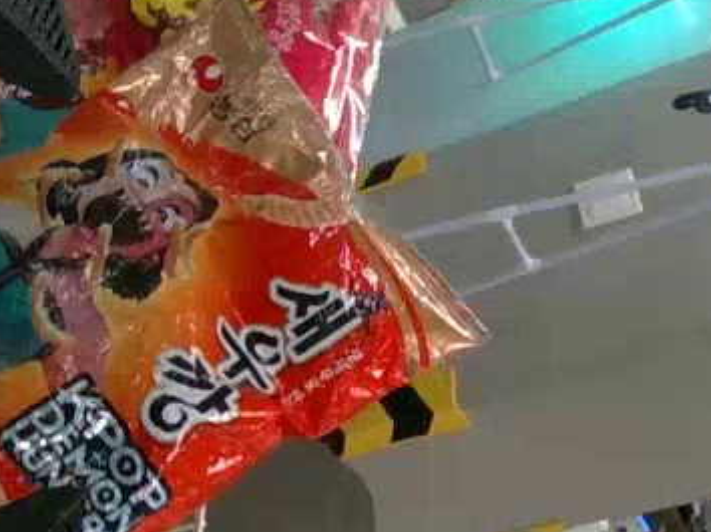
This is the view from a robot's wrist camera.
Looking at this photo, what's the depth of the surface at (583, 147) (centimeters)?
Depth: 171.2 centimeters.
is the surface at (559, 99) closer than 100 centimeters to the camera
No
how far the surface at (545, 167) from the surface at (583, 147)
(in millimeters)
About 92 millimeters apart.
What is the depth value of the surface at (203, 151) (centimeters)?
It's 30.0 centimeters away.
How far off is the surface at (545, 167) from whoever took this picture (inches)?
I'd estimate 68.1 inches.
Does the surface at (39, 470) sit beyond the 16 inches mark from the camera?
No
